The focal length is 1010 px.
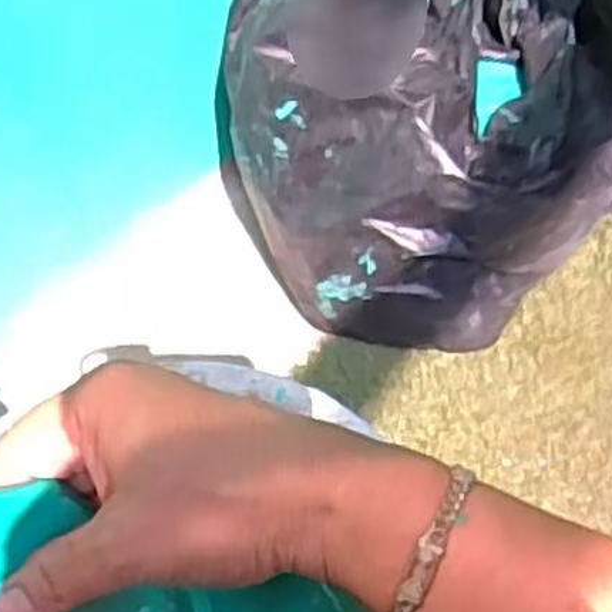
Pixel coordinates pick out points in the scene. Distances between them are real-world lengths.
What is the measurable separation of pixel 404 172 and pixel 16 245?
0.869ft

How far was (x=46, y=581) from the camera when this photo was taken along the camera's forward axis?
0.303m

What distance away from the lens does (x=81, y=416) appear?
0.998 feet

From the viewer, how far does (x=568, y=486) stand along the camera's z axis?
632 millimetres

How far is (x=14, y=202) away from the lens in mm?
660

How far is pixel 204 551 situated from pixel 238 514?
0.015 meters

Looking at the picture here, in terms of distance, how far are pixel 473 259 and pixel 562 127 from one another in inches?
4.11

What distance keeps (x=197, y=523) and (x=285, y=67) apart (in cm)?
39.7

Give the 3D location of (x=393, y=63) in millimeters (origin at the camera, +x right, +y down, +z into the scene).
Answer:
(53, -146, 648)

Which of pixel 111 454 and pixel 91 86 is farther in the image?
pixel 91 86

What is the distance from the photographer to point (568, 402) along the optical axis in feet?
2.202

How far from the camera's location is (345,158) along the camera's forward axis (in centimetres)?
62.1

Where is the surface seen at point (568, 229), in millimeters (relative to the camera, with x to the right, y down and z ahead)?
(167, -47, 661)

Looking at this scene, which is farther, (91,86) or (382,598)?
(91,86)

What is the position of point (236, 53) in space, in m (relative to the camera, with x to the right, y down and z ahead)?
(-0.043, -0.152, 0.650)

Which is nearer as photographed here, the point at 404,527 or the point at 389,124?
the point at 404,527

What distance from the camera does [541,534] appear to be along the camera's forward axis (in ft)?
0.894

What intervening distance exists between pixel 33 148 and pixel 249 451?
0.420m

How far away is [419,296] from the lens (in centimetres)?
64.5

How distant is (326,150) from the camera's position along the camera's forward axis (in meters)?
0.626

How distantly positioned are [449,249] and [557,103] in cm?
13.5
